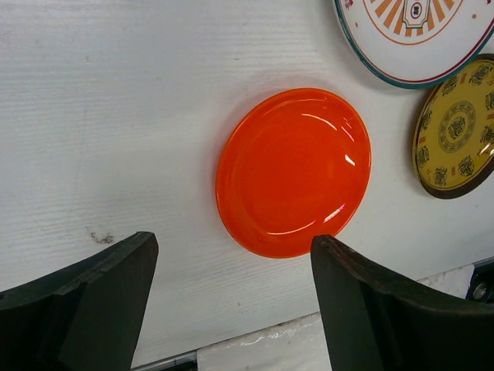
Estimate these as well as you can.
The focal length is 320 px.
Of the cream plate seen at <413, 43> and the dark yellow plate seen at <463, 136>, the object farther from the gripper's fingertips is the dark yellow plate.
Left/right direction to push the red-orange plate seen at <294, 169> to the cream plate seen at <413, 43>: right.
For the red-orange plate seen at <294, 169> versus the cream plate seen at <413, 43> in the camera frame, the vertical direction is down.
